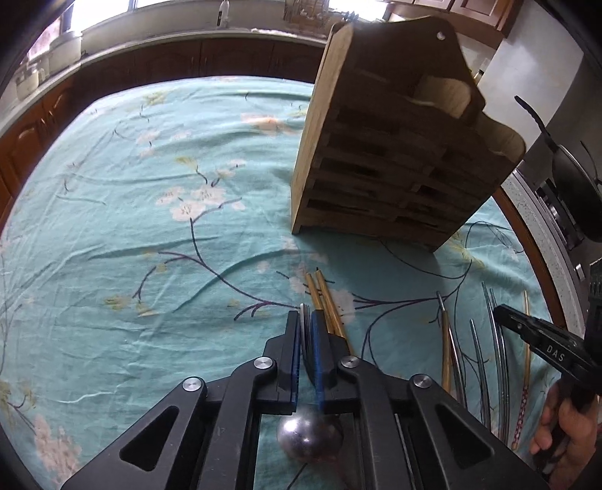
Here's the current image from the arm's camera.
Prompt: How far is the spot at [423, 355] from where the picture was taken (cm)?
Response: From the lens, the spot at [423, 355] is about 13.9 centimetres away.

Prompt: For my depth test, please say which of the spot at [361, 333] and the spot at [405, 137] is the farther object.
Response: Of the spot at [361, 333] and the spot at [405, 137], the one with the larger depth is the spot at [361, 333].

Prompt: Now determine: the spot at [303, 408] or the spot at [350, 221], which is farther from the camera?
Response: From the camera's viewpoint, the farther of the spot at [303, 408] and the spot at [350, 221] is the spot at [350, 221].

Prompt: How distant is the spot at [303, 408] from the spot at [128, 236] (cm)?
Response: Going straight from the spot at [128, 236] to the spot at [303, 408] covers 16.1 centimetres.

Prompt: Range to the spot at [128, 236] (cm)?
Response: Looking through the camera, the spot at [128, 236] is about 13.1 centimetres away.

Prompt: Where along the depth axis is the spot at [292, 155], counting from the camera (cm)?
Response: The spot at [292, 155] sits 21.7 centimetres from the camera.

